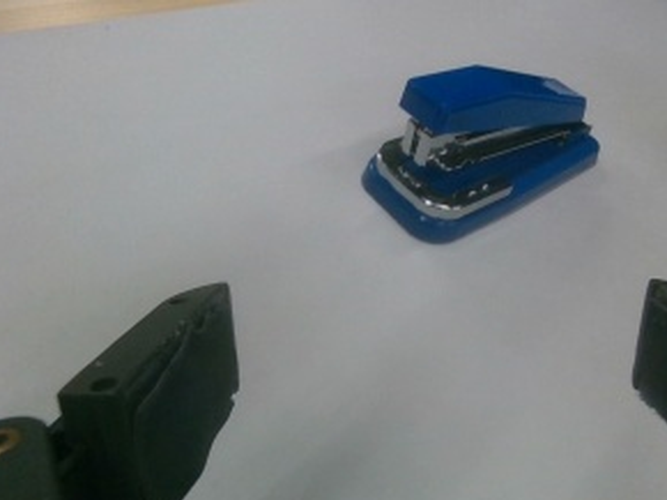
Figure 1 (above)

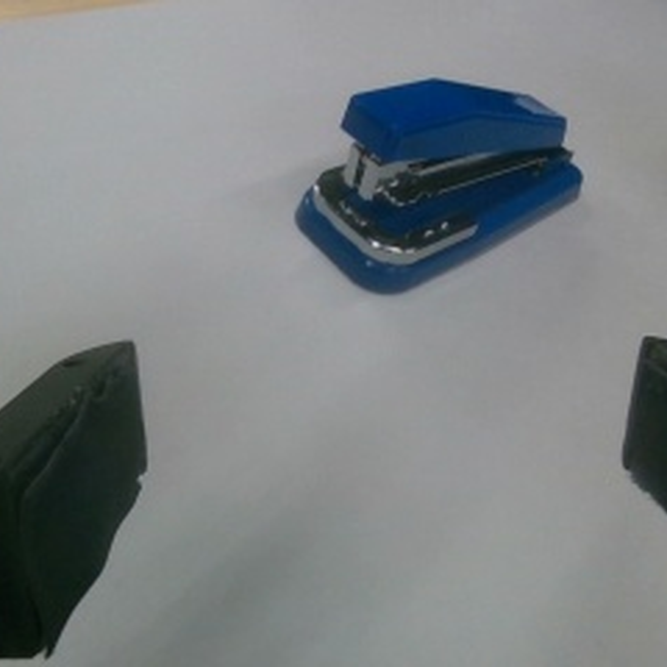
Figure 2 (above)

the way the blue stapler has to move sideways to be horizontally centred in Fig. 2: left.
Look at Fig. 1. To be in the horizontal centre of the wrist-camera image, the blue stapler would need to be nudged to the left.
